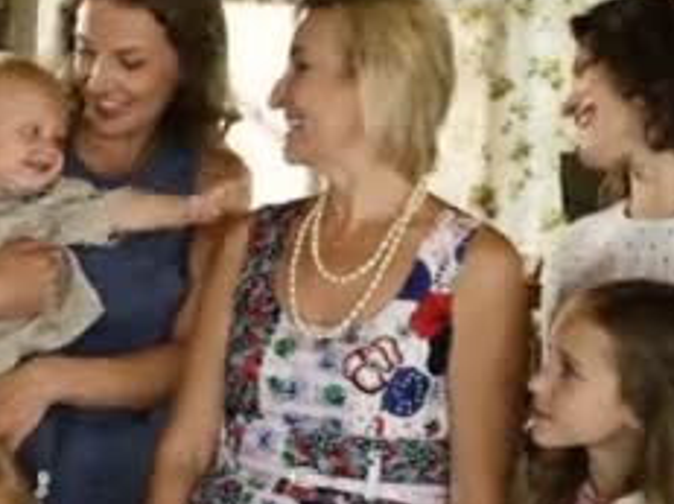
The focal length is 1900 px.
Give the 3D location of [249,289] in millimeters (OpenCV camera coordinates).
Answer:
(-98, 42, 2126)

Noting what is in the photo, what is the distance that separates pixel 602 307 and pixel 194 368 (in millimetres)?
499

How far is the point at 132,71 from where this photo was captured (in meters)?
2.35

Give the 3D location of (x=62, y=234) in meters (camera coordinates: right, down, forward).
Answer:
(-0.34, -0.02, 2.33)

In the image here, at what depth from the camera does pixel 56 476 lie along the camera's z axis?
2394 mm

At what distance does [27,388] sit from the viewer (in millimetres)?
2252

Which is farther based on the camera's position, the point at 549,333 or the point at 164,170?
the point at 164,170

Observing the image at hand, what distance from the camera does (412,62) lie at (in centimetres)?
206

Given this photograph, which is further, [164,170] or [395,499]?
[164,170]

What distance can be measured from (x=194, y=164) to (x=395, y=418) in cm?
57

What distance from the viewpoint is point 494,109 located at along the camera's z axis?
10730 millimetres

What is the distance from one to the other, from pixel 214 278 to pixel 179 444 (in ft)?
0.63

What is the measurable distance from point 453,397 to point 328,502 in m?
0.18

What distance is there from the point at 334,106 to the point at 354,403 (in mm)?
320

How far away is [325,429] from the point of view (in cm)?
203

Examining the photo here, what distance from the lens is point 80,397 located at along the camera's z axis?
2.28 metres

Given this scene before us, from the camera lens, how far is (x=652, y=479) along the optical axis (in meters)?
1.91

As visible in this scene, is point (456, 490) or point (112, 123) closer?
point (456, 490)

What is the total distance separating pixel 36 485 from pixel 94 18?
58 cm

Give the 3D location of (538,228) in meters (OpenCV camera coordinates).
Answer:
(1.13, -0.13, 10.71)

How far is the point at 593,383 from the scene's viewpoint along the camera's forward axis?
192 centimetres
